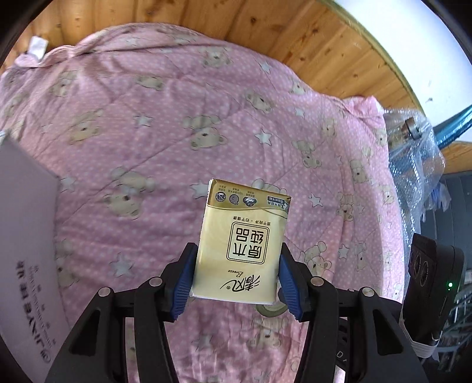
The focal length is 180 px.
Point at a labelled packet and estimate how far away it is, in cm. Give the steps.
Pixel: (244, 220)
Edge pixels: (200, 237), (280, 250)
Span in pixels = √((280 - 200)² + (250 - 237)²) = 81 px
Real span ≈ 4.8 cm
Distance = focal length × real span / span in pixels = 180 × 4.8 / 81 = 10.7 cm
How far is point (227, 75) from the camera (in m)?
0.25
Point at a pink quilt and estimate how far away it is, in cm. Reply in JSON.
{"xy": [140, 113], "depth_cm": 20.1}
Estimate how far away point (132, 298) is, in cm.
6.6
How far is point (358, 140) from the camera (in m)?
0.37
